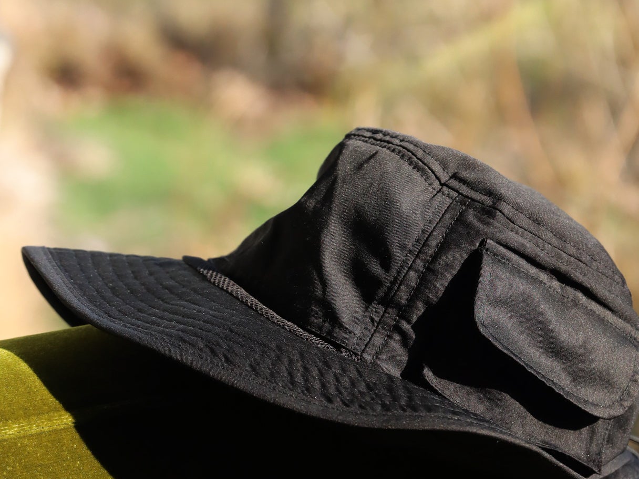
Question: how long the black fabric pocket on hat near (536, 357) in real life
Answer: 98 millimeters

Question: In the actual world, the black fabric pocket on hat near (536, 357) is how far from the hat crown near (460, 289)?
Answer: 44 millimeters

